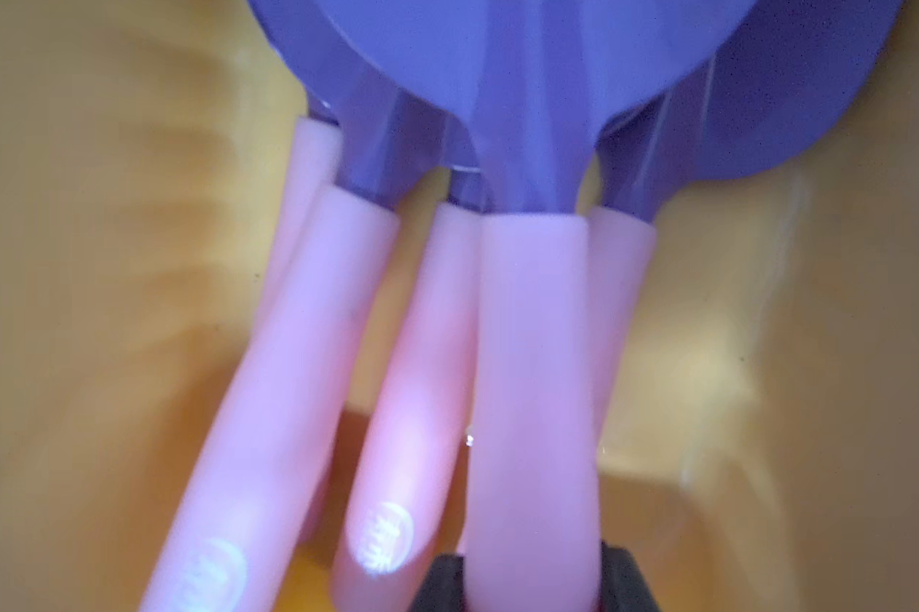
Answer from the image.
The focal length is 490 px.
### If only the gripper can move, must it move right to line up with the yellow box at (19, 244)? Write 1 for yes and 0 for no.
0

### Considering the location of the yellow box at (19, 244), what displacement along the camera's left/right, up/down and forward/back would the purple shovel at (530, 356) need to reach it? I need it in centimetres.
Left 8.9 centimetres / up 1.8 centimetres / forward 0.9 centimetres.

